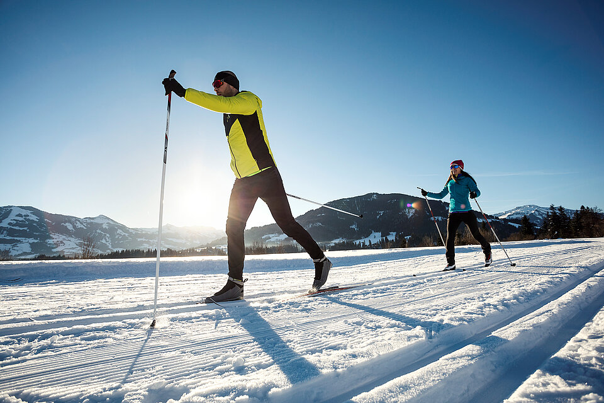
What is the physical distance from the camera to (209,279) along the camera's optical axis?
406 centimetres

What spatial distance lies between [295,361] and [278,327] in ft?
1.63

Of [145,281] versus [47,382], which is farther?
[145,281]

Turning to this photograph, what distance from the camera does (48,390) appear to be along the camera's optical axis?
902 mm

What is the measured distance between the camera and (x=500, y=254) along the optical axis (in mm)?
7219

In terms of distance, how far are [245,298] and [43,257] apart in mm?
10065

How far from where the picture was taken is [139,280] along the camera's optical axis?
3.92 m

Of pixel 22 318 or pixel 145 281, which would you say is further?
pixel 145 281

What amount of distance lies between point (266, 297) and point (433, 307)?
4.78ft

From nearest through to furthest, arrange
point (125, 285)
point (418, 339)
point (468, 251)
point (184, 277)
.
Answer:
point (418, 339) < point (125, 285) < point (184, 277) < point (468, 251)

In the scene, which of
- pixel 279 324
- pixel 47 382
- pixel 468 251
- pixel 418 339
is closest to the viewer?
pixel 47 382

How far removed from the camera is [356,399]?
0.80m

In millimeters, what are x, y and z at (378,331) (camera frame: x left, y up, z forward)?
(-414, -703, 1404)

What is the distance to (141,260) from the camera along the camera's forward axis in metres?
5.89

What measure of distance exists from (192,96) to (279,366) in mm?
2016

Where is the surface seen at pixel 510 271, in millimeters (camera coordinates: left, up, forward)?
(-3134, -1045, 3898)

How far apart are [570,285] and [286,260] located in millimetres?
5089

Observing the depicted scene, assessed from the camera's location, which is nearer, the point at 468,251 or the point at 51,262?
the point at 51,262

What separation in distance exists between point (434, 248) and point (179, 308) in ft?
33.1

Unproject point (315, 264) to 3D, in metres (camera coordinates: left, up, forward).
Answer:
(-0.15, -0.69, 2.87)

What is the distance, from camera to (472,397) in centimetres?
87

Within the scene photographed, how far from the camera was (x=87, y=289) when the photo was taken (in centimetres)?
308

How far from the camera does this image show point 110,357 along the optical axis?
1168 mm
